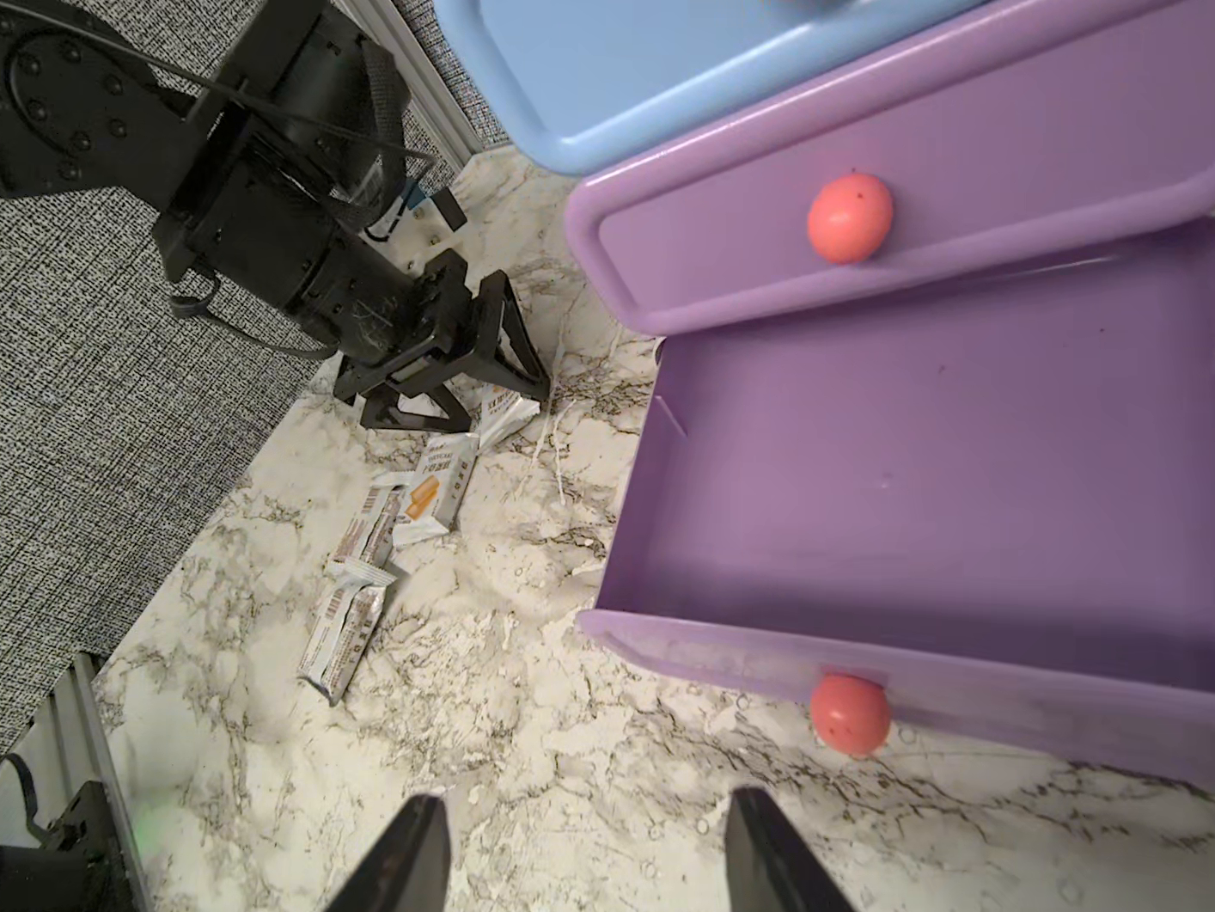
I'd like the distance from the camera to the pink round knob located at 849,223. 6.6 in.
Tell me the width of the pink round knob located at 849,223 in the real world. The pink round knob located at 849,223: about 0.9 in.
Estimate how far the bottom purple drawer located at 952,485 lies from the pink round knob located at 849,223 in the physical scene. Close to 4.6 in.
